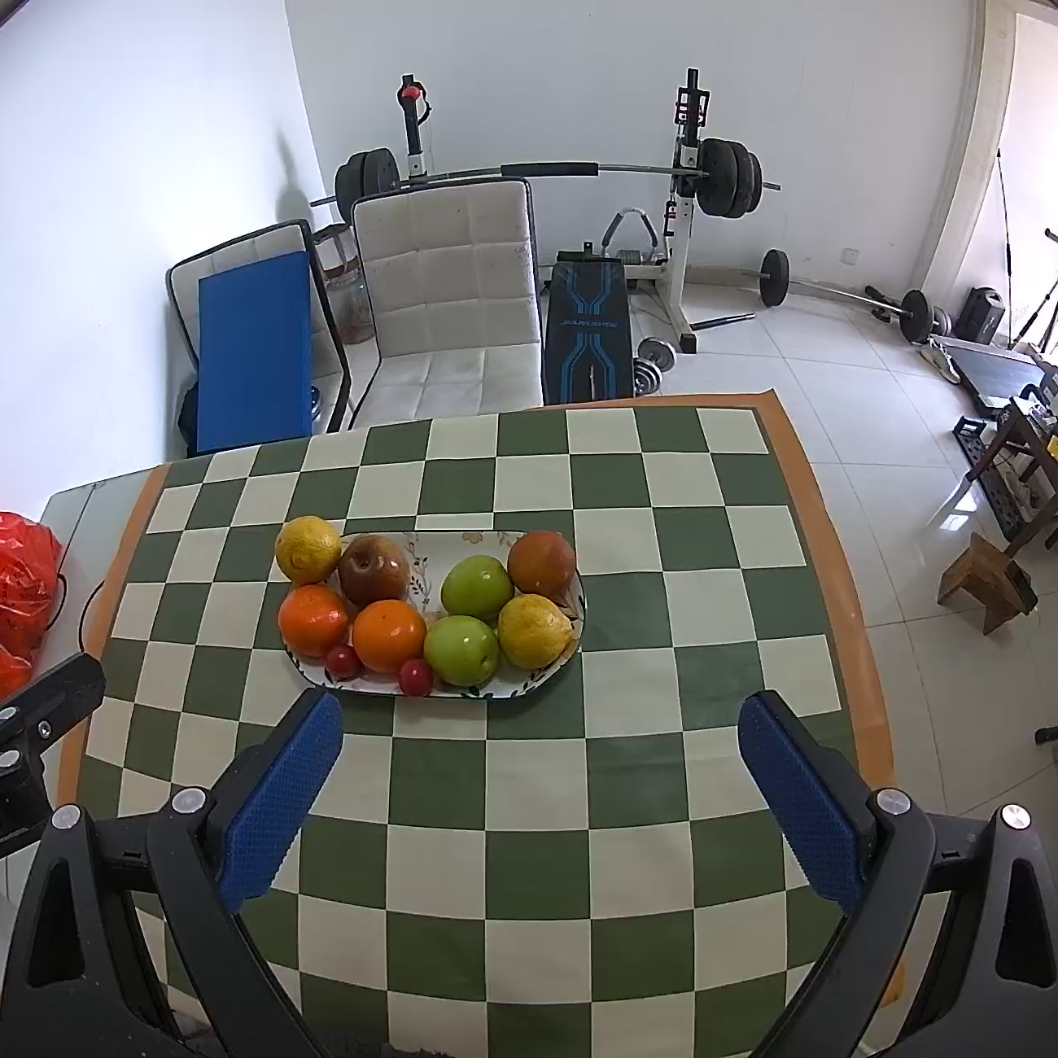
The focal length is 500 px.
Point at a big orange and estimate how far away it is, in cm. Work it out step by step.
Position in the image: (386, 630)
Edge pixels: (369, 605), (405, 660)
Size in pixels = sqrt((405 - 369)^2 + (660 - 605)^2) = 66 px
Actual size ≈ 5.2 cm
Distance = focal length * actual size / size in pixels = 500 * 5.2 / 66 = 39.4 cm
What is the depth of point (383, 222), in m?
0.87
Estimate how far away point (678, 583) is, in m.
0.45
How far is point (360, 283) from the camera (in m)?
1.74
